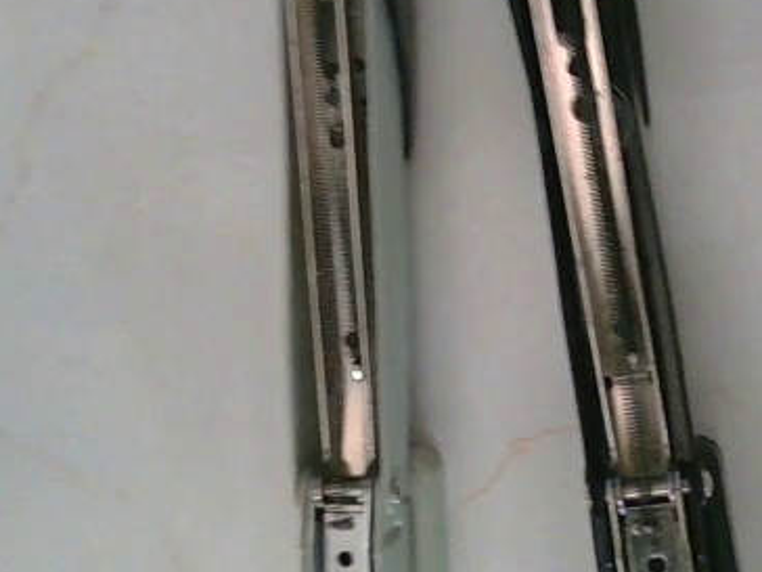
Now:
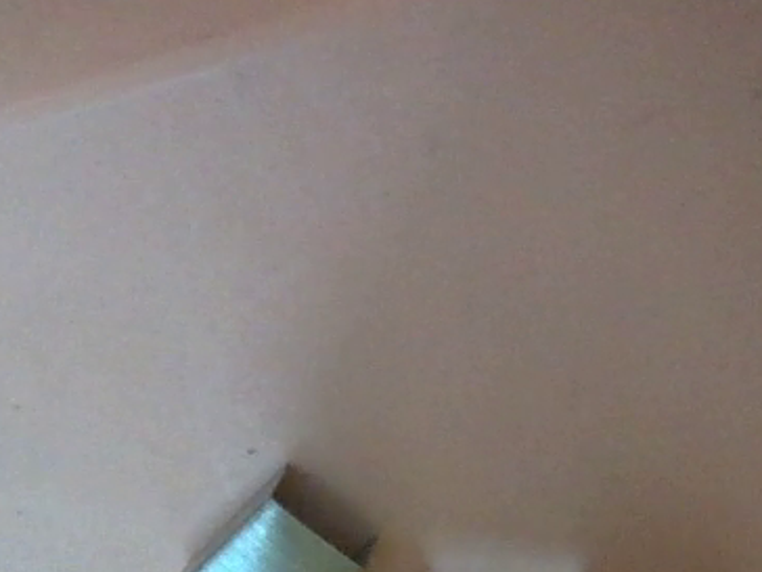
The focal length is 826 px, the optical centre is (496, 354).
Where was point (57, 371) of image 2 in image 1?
out of view
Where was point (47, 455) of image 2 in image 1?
out of view
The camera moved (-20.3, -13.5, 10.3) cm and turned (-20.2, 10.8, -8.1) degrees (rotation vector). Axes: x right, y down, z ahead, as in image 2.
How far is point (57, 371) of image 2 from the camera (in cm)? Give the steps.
Same point in image 1: out of view, so can't triangulate
Depth ≈ 8.2 cm
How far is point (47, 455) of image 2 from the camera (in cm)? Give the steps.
Same point in image 1: out of view, so can't triangulate
Depth ≈ 8.6 cm
